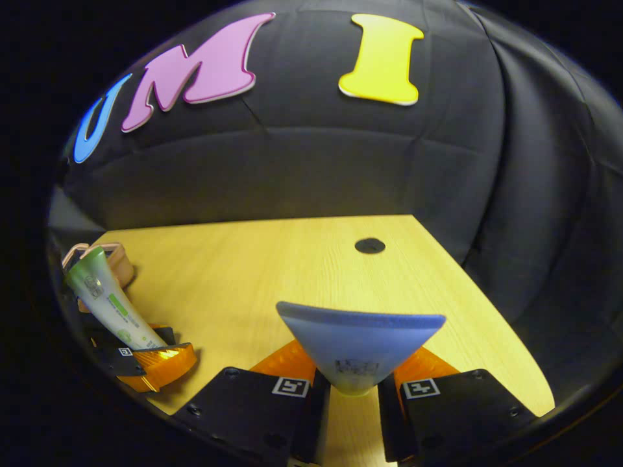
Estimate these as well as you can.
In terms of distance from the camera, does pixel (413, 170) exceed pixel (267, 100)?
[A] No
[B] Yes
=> B
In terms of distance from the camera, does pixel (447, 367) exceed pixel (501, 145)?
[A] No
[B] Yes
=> A
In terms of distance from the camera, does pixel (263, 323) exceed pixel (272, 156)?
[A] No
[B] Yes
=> A
